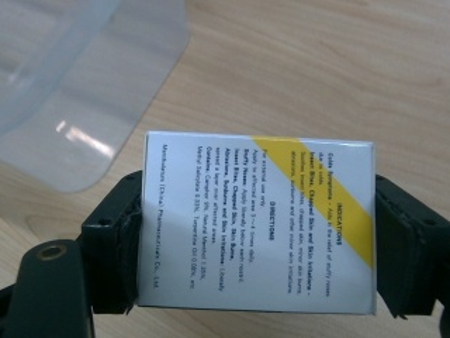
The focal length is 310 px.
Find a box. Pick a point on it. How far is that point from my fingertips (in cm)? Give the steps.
Where the fingertips would meet: at (247, 186), depth ≈ 11.2 cm
Box: at (258, 231), depth ≈ 7.6 cm
Forward = object depth - fingertip depth = 7.6 - 11.2 = -3.6 cm
Right of the fingertips ≈ 0.0 cm
Down from the fingertips ≈ 0.9 cm
Distance = √(forward² + right² + down²) = √((-3.6)² + 0.0² + 0.9²) = 3.7 cm
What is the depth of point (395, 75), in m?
0.238
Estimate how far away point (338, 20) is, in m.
0.262
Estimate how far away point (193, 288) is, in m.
0.074
